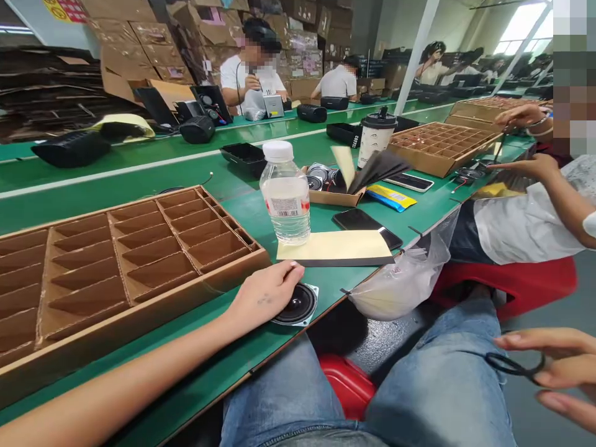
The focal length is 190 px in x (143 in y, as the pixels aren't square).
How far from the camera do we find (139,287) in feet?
0.93

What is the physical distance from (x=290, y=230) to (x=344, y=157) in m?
0.26

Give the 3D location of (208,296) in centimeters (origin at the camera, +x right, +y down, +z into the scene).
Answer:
(-12.1, 13.4, 28.4)

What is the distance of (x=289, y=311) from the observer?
0.838 feet

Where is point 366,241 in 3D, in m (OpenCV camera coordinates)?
(0.128, 0.043, 0.344)

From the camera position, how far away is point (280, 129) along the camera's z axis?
138.7 cm

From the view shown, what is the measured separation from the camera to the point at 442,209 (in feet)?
1.40

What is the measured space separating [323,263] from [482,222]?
59.5cm

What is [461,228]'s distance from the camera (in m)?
0.59

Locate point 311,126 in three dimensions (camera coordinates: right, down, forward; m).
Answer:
(0.095, -0.869, 1.306)

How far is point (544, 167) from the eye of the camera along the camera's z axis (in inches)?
15.88

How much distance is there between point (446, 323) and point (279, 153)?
85.9 centimetres

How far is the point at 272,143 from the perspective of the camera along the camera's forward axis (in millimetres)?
215

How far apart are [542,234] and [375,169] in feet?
1.79

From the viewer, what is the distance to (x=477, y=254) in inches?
22.32

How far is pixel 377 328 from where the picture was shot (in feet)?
2.73
